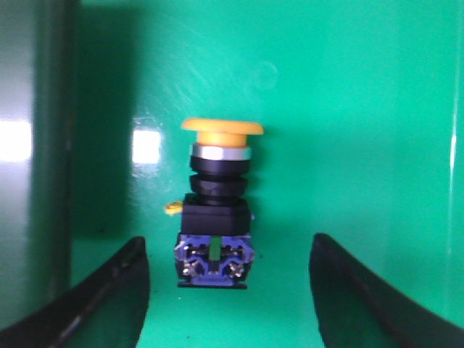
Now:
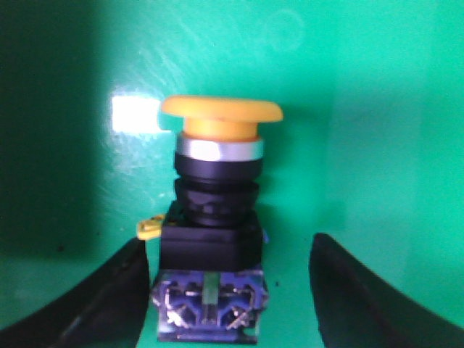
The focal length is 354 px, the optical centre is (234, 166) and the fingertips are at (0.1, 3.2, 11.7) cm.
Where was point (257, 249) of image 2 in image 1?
[246, 223]
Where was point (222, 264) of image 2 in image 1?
[223, 230]
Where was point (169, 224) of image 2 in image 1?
[187, 204]
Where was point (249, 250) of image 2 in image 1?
[243, 223]
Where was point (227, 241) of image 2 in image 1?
[227, 214]
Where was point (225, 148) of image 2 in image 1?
[226, 151]
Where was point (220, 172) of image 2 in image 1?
[222, 167]
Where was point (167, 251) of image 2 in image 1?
[185, 222]
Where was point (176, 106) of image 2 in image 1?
[193, 124]
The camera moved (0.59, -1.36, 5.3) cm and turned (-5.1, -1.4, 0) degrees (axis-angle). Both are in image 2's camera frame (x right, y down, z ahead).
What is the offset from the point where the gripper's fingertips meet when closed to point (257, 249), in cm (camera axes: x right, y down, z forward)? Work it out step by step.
Match in image 1: (246, 223)
Lens distortion: small
Without the rotation = (246, 223) rotated by (5.1, 1.4, 0) degrees = (255, 191)
Shift in y = 191 - 249 = -58 px
Pixels from centre = 191 - 166 = 25 px
Depth = (focal length × move down - pixels from centre × move ahead) / shift = (354 × (-1.36) - 25 × 5.3) / (-58) = (-481.44 - 132.5) / (-58) = -613.94 / (-58) = 10.6 cm
Right of the camera = (x - centre x) × depth / focal length = (257 - 234) × 10.6 / 354 = 0.7 cm
Down from the camera = (y - centre y) × depth / focal length = (249 - 166) × 10.6 / 354 = 2.5 cm
Offset = (right, down, depth) - fingertips = (0.7, 2.5, 10.6) - (0.1, 3.2, 11.7) = (0.6, -0.7, -1.1) cm
Between the fingers? maybe
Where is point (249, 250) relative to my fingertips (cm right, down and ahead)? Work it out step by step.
Match in image 1: (243, 223)
Lens distortion: small
Without the rotation = (243, 223) rotated by (5.1, 1.4, 0) degrees = (252, 191)
Shift in y = 191 - 250 = -59 px
Pixels from centre = 191 - 166 = 25 px
Depth = (focal length × move down - pixels from centre × move ahead) / shift = (354 × (-1.36) - 25 × 5.3) / (-59) = (-481.44 - 132.5) / (-59) = -613.94 / (-59) = 10.4 cm
Right of the camera = (x - centre x) × depth / focal length = (249 - 234) × 10.4 / 354 = 0.4 cm
Down from the camera = (y - centre y) × depth / focal length = (250 - 166) × 10.4 / 354 = 2.5 cm
Offset = (right, down, depth) - fingertips = (0.4, 2.5, 10.4) - (0.1, 3.2, 11.7) = (0.3, -0.7, -1.3) cm
Between the fingers? maybe
